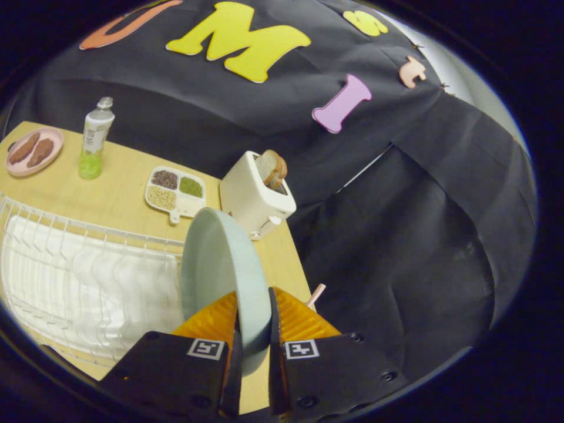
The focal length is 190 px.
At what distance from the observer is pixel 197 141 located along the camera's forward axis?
1.839 feet

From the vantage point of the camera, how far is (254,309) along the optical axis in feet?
0.29

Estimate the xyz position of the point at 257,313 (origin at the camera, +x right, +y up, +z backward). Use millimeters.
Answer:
(-12, -63, -88)

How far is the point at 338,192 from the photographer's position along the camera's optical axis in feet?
3.39

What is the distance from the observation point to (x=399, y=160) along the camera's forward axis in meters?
0.80

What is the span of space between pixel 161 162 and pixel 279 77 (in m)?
0.52

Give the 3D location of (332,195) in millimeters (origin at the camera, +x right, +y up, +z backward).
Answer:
(291, 106, -1052)

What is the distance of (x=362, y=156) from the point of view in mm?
869

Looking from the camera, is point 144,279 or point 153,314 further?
point 144,279

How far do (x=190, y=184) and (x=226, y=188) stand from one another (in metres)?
0.12

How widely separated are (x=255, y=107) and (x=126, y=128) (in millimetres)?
440

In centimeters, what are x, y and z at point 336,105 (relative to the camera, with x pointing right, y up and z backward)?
(22.8, 47.0, -60.2)

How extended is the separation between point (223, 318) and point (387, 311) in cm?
84.3

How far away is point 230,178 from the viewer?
1.891 ft

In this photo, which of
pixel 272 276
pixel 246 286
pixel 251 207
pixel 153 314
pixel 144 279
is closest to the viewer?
pixel 246 286

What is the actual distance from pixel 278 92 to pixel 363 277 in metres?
0.92

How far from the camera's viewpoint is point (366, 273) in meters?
0.76

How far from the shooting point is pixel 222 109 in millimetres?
499

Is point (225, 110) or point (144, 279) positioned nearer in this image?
point (144, 279)

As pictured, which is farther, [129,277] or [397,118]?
[397,118]

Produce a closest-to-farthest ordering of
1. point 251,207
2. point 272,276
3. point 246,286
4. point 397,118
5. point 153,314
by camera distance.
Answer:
1. point 246,286
2. point 153,314
3. point 251,207
4. point 272,276
5. point 397,118

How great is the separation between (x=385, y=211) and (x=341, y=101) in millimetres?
585

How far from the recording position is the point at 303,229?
1.12 m
